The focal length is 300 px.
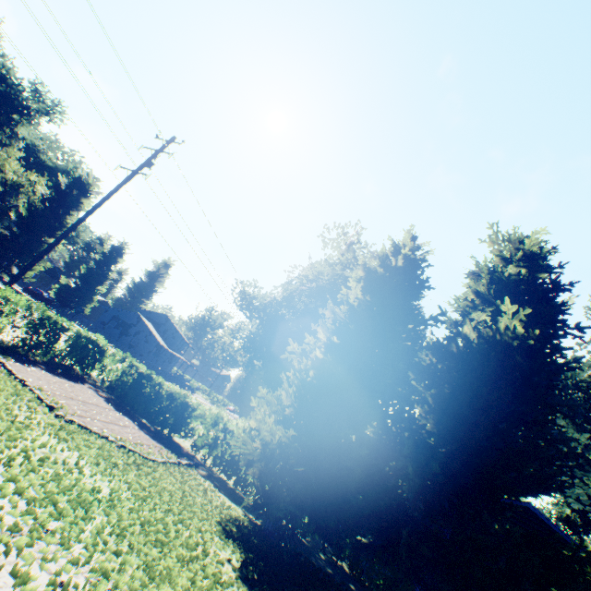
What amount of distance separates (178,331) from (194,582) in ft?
200

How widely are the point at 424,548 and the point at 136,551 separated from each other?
235 inches

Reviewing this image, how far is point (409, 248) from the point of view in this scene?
41.3 ft

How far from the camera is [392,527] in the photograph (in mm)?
7078

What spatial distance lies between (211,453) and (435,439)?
910 centimetres

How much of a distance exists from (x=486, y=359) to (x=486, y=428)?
221cm

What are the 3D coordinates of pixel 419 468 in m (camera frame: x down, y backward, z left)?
(4.56, -7.79, -3.27)

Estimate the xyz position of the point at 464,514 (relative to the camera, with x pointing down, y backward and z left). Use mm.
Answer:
(6152, -8289, -4727)

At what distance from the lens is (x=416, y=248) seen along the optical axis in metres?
12.2

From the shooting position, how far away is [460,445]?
8.02 metres

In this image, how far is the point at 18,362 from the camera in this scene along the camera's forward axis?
10.3 m

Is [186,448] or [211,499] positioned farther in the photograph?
[186,448]

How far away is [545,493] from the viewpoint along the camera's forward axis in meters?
7.87

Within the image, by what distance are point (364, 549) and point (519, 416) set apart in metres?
5.49

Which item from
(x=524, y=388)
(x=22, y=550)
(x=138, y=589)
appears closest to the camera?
(x=22, y=550)

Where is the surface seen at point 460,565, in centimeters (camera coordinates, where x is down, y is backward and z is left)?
(629, -689, -384)

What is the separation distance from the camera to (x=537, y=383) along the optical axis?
8000 millimetres

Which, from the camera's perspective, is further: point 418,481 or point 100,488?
point 418,481

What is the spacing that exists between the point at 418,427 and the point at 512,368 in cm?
321

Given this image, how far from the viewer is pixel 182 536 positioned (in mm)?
5738

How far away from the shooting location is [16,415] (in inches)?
253

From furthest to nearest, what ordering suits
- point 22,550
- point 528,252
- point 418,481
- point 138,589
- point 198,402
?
point 198,402 → point 528,252 → point 418,481 → point 138,589 → point 22,550

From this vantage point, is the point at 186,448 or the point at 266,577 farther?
the point at 186,448
